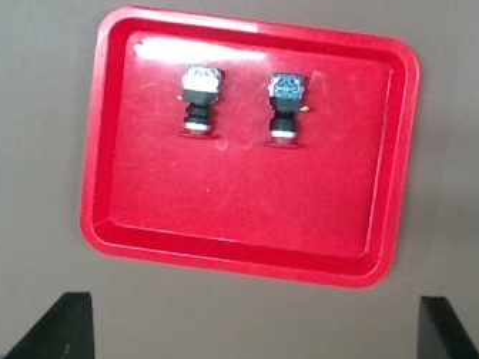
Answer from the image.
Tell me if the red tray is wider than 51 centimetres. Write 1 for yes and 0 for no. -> 0
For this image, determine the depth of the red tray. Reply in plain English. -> 60.8 centimetres.
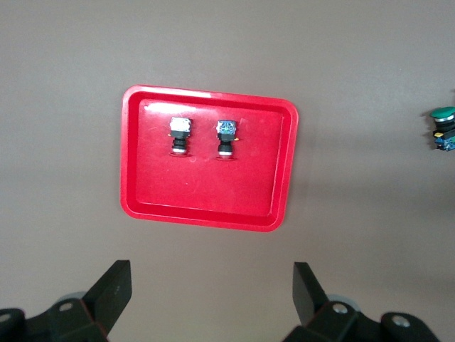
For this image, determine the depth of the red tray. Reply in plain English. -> 57.9 centimetres.
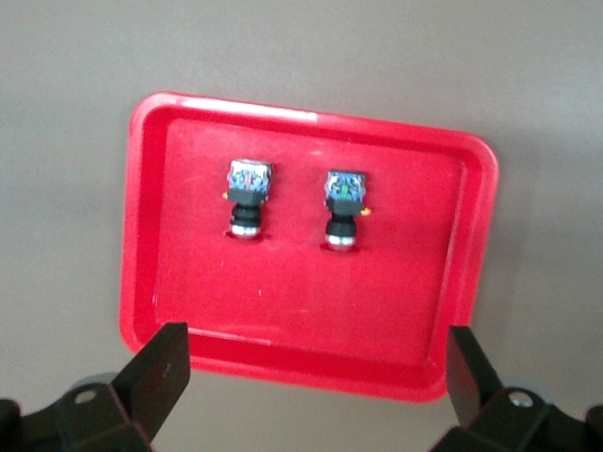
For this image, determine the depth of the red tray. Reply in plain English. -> 44.5 centimetres.
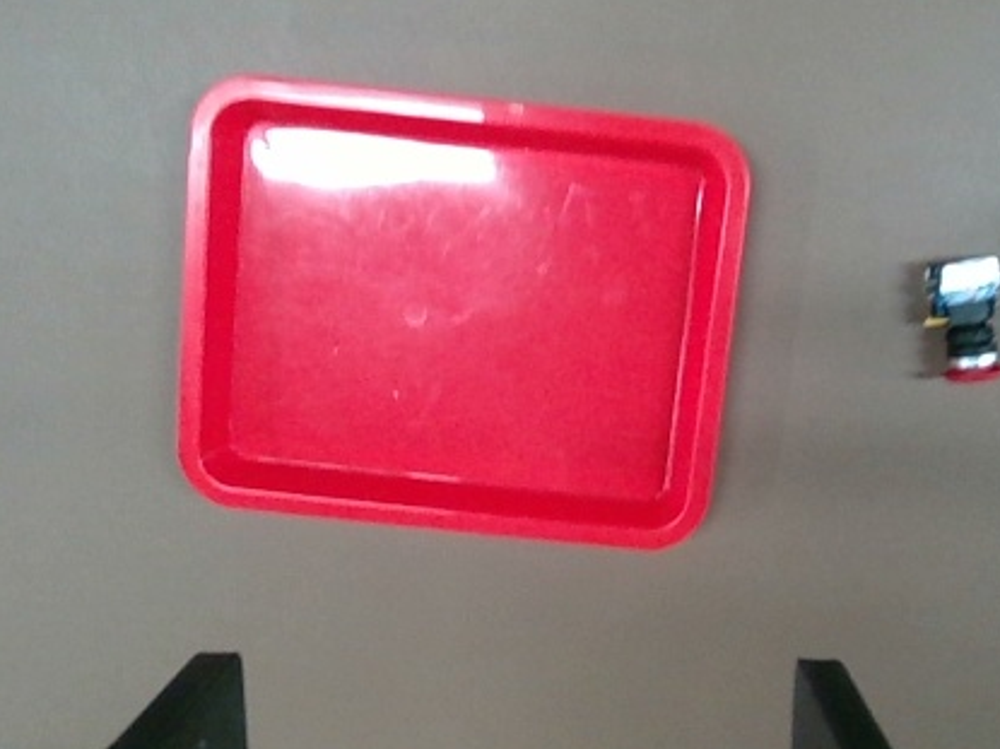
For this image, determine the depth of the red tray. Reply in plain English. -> 59.5 centimetres.
